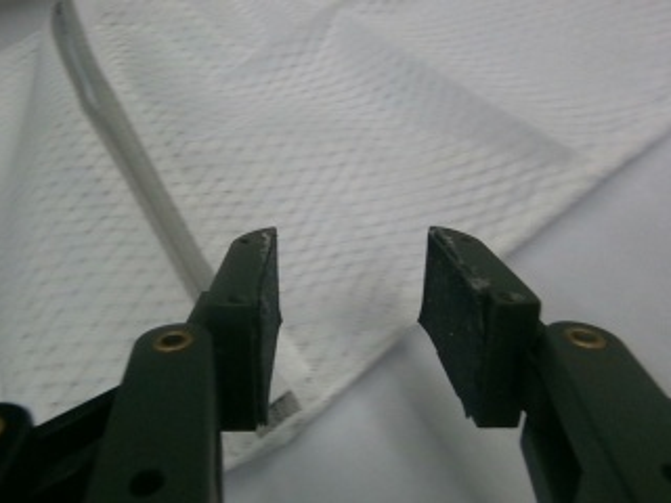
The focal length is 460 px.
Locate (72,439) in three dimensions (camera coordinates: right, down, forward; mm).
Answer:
(-38, 27, 64)

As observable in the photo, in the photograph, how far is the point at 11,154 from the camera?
0.223 metres

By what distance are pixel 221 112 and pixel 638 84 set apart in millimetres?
172

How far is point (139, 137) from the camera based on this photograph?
19.3 cm

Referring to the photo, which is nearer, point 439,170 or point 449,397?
point 449,397

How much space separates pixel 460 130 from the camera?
0.178 metres

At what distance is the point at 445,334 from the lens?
0.094m

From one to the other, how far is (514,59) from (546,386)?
0.545 ft

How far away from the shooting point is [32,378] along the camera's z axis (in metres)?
0.149

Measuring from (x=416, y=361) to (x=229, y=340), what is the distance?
7.5 cm

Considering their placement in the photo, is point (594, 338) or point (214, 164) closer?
point (594, 338)

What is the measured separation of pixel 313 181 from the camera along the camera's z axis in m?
0.178

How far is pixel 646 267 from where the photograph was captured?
13.8 centimetres

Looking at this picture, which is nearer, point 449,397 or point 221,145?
point 449,397

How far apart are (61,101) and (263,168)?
0.111m

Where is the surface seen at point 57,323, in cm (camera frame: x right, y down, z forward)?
(-9.9, 2.6, 15.9)

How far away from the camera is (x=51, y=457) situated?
6.2 centimetres

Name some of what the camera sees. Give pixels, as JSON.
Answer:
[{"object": "mesh", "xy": [302, 189]}]
